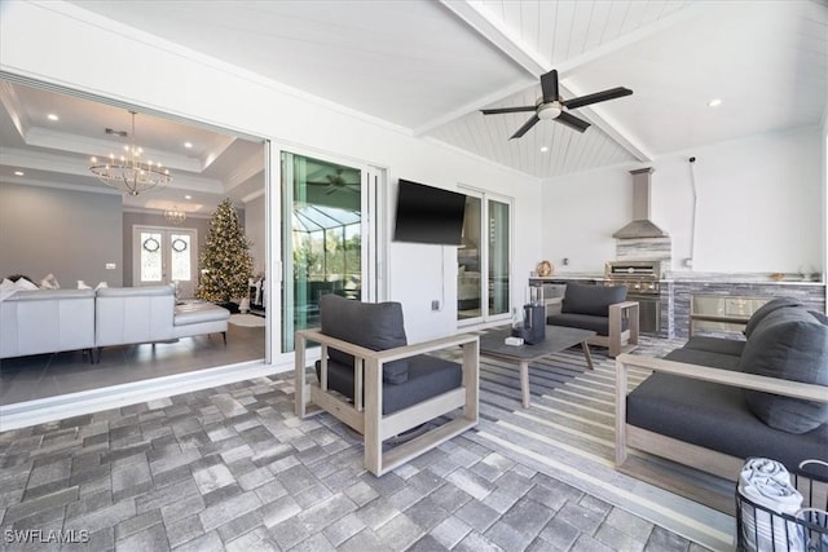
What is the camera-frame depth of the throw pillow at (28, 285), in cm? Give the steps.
Opposite edges: (15, 285), (37, 285)
Real size across the line of sight ≈ 25.8 cm
Size in pixels = 37 - 15 = 22 px
Focal length ≈ 340 px
Depth = focal length * real size / size in pixels = 340 * 25.8 / 22 = 398.7 cm
